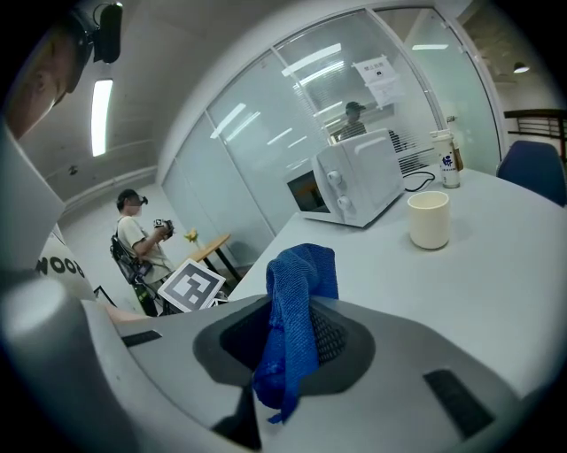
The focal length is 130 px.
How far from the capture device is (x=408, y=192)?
15.34 inches

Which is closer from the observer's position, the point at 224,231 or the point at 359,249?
the point at 359,249

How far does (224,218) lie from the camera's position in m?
1.965

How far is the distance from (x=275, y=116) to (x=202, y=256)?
1682mm

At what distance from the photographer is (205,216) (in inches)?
83.40

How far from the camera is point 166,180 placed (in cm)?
215.4

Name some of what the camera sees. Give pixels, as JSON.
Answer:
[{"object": "strip lamp", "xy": [101, 116]}, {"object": "cloth", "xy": [301, 274]}]

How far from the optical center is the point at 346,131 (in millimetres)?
975

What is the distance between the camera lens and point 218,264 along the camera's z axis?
2.412 metres

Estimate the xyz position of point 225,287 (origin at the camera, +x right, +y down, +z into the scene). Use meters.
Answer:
(-0.942, 0.926, 1.866)

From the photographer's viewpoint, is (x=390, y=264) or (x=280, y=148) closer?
(x=390, y=264)

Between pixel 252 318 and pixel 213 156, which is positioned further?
pixel 213 156

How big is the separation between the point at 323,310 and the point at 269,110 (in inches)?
63.02

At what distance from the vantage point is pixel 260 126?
119.1cm

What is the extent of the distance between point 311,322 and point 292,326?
0.014m

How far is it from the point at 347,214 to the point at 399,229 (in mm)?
148

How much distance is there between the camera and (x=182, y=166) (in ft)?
6.009

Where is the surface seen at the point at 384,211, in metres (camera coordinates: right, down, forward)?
(0.321, -0.051, 0.384)
